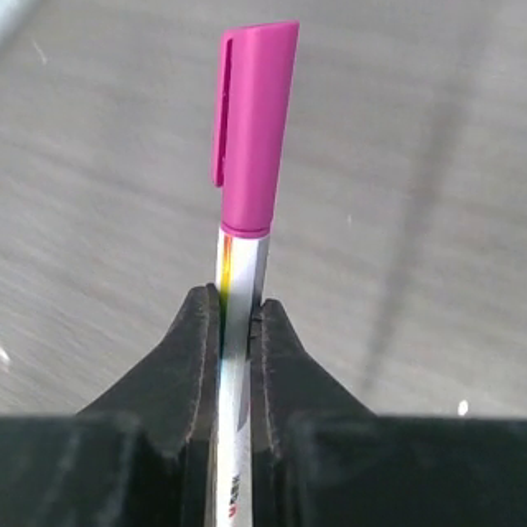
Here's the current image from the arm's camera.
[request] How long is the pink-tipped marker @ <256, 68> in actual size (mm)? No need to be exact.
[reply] 41
